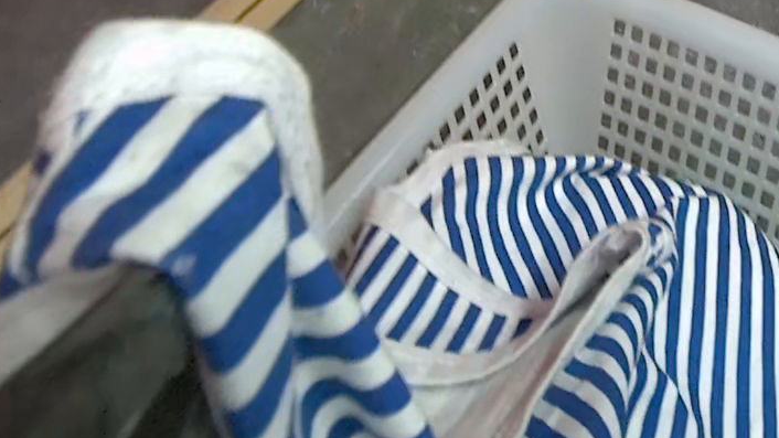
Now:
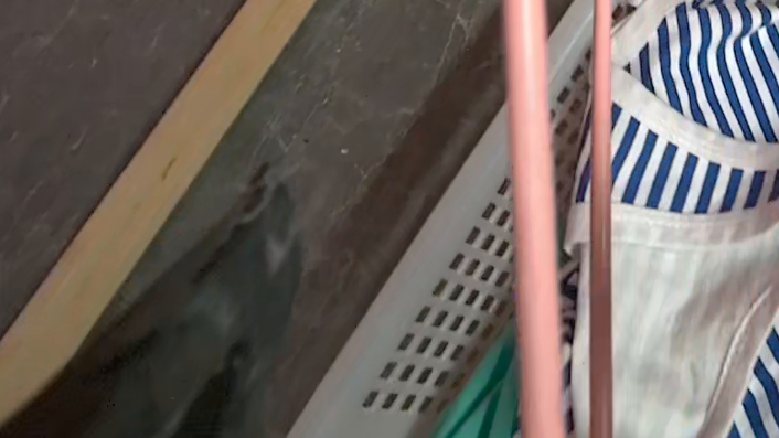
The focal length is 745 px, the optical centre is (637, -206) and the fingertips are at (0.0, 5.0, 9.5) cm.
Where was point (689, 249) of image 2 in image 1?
[467, 384]
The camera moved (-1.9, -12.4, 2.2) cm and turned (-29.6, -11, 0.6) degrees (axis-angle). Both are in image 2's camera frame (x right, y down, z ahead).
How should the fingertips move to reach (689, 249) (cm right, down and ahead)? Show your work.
Same point in image 1: (467, 384)
Lens distortion: small
With the camera's turn undone = (467, 384) rotated by (29.6, 11, -0.6) degrees = (638, -97)
Parallax in y = -97 − 249 = -346 px
Pixels from centre = -97 − (-206) = 109 px
Depth = (focal length × move down − pixels from centre × move ahead) ÷ parallax = (745 × (-12.4) − 109 × 2.2) ÷ (-346) = (-9238 − 239.8) ÷ (-346) = -9477.8 ÷ (-346) = 27.4 cm
Right of the camera ≈ 1.9 cm
Down from the camera ≈ 15.7 cm
Offset = (right, down, depth) − fingertips = (1.9, 15.7, 27.4) − (0.0, 5.0, 9.5) = (1.9, 10.7, 17.9) cm
Is that point where the fingertips would close? no
